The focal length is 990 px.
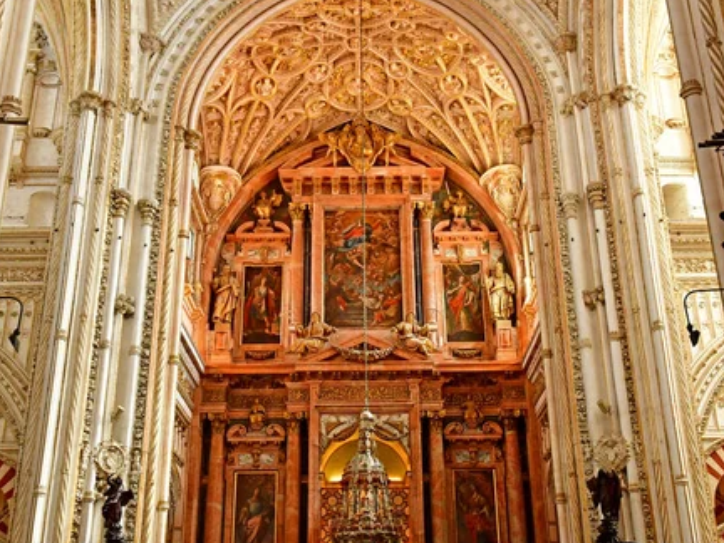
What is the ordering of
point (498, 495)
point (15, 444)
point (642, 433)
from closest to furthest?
point (642, 433), point (15, 444), point (498, 495)

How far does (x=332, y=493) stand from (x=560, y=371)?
24.9ft

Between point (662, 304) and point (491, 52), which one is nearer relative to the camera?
point (662, 304)

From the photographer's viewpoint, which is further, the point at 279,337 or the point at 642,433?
the point at 279,337

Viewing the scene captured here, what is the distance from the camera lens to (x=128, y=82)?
16.4 m

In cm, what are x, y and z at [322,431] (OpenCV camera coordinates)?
(-87, 355, 2199)

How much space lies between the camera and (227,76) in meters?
21.9

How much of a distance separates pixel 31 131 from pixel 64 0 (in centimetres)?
331

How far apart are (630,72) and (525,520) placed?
33.4ft

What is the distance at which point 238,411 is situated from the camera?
2246cm

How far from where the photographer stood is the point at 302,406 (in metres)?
22.3

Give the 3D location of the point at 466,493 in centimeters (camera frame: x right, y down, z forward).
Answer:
(229, 485, 2165)

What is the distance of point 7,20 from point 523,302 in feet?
48.1

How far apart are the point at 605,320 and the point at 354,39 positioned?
10.1m

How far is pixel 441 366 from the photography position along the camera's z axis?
22.5m

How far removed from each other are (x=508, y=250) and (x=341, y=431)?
6078mm

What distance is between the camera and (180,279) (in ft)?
55.4

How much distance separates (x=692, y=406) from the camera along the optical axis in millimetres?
13197

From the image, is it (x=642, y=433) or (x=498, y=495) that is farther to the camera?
(x=498, y=495)

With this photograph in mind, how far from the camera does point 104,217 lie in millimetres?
15087

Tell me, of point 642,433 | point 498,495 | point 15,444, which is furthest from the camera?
point 498,495

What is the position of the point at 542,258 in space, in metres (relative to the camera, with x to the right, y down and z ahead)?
(3.06, -0.21, 16.80)

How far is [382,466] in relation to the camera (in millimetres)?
20468
